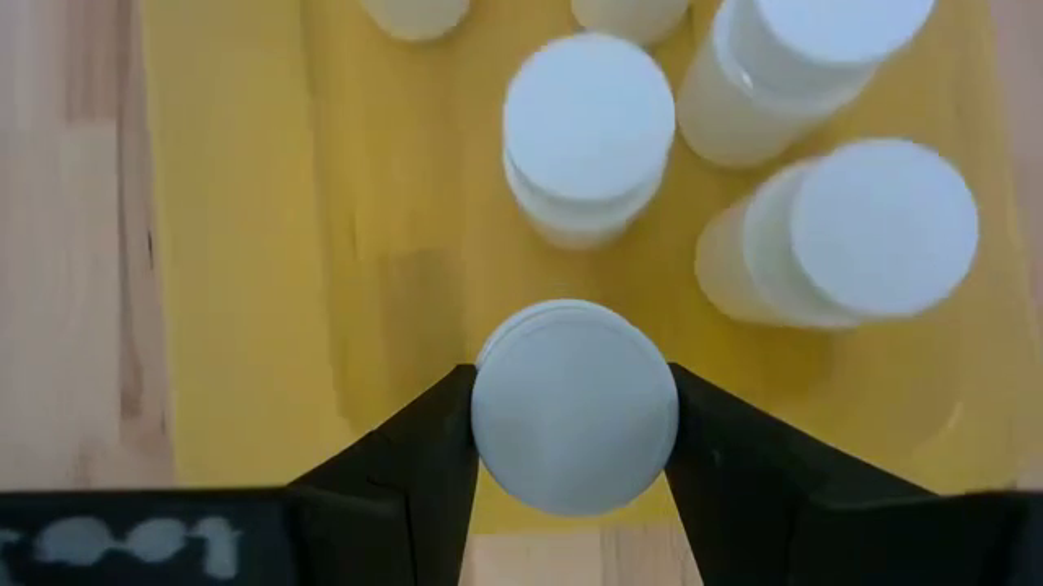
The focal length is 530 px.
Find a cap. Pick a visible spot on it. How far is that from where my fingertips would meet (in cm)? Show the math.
Where the fingertips would meet: at (574, 390), depth ≈ 11.0 cm
Cap: at (574, 397), depth ≈ 8.7 cm
Ahead = object depth − fingertip depth = 8.7 − 11.0 = -2.3 cm
Right of the fingertips ≈ -0.2 cm
Down from the fingertips ≈ -0.3 cm
Total distance = √(ahead² + right² + down²) = √((-2.3)² + (-0.2)² + (-0.3)²) = 2.3 cm
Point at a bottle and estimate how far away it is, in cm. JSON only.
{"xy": [838, 253], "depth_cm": 10.1}
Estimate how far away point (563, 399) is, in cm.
8.7
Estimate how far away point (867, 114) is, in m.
0.171
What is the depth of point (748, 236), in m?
0.122
